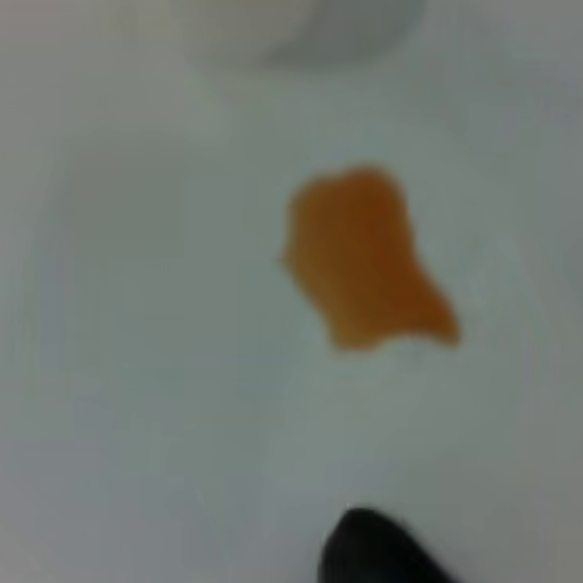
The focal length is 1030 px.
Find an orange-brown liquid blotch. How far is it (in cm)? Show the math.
Position in the image: (350, 254)
Edges: (306, 296), (414, 249)
Size in the image = sqrt((414 - 306)**2 + (296 - 249)**2) = 118 px
Real size ~ 3.2 cm
Distance from the camera = focal length * real size / size in the image = 1030 * 3.2 / 118 = 27.9 cm
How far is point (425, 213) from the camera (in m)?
0.279
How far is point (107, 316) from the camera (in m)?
0.258
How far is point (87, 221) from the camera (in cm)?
26.9
